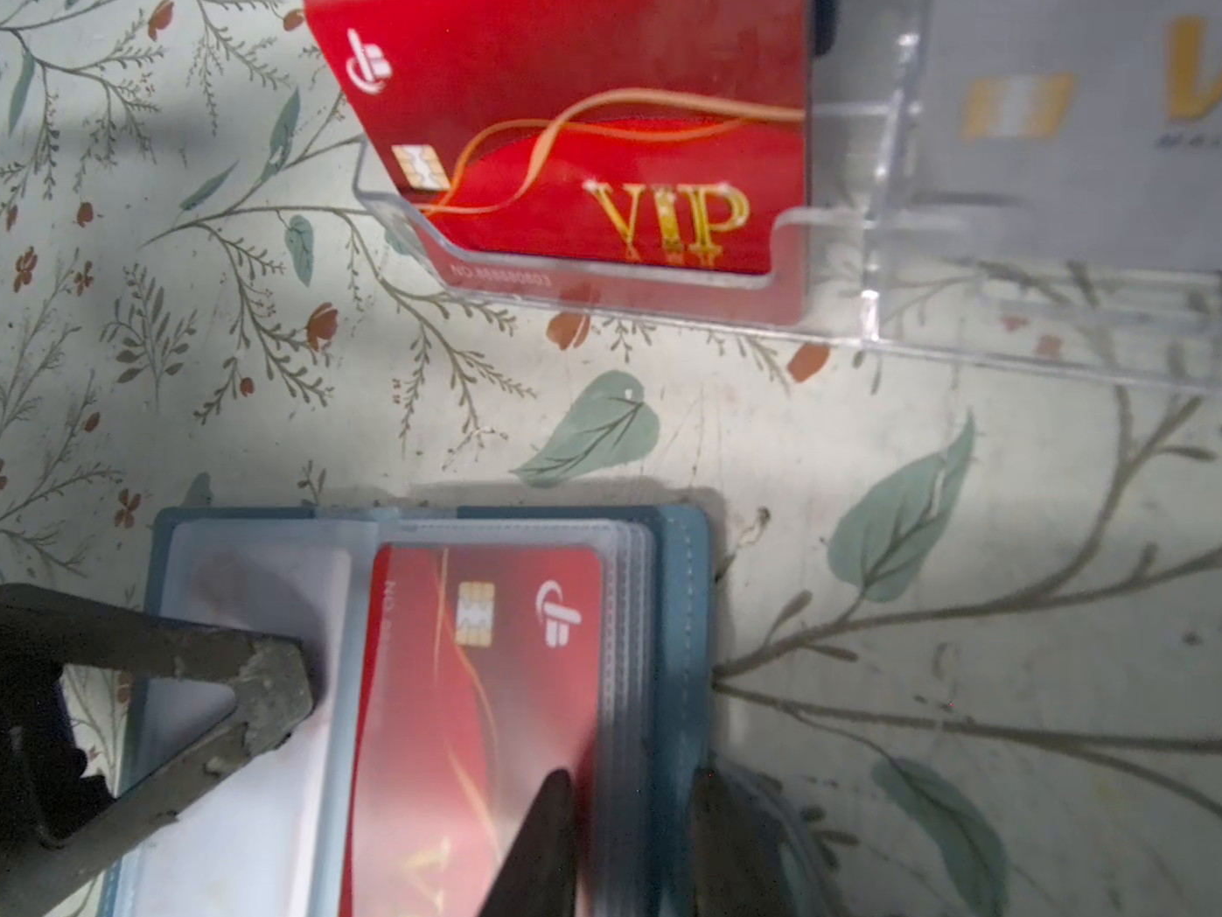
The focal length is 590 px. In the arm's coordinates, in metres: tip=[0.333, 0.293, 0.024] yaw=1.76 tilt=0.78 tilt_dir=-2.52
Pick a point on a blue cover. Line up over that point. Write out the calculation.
Blue cover: at (686, 594)
Where the gripper would land: (631, 806)
Offset right in the picture: about 0.007 m
Offset up in the picture: about 0.031 m
Picture right, in the arm's axes = (cos(yaw), sin(yaw)) = (cos(1.76), sin(1.76)) = (-0.188, 0.982)
Picture up, in the arm's axes = (-sin(yaw), cos(yaw)) = (-0.982, -0.188)
Move = offset right * picture right + offset up * picture up = 0.007 * (-0.188, 0.982) + 0.031 * (-0.982, -0.188) = (-0.032, 0.001) m
Goal = tip + move = (0.333, 0.293) + (-0.032, 0.001) = (0.301, 0.294) m
Length of the move = sqrt((-0.032)^2 + 0.001^2) = 0.032 m
Lined up already (within 0.02 m)? 0.032 >= 0.02, so no
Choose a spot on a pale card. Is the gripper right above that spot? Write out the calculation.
Pale card: at (237, 822)
Where the gripper would land: (631, 806)
Offset right in the picture: about -0.100 m
Offset up in the picture: about -0.015 m
Picture right, in the arm's axes = (cos(yaw), sin(yaw)) = (cos(1.76), sin(1.76)) = (-0.188, 0.982)
Picture up, in the arm's axes = (-sin(yaw), cos(yaw)) = (-0.982, -0.188)
Move = offset right * picture right + offset up * picture up = -0.100 * (-0.188, 0.982) + (-0.015) * (-0.982, -0.188) = (0.034, -0.095) m
Goal = tip + move = (0.333, 0.293) + (0.034, -0.095) = (0.367, 0.198) m
Length of the move = sqrt(0.034^2 + (-0.095)^2) = 0.101 m
Lined up (within 0.02 m)? 0.101 >= 0.02, so no
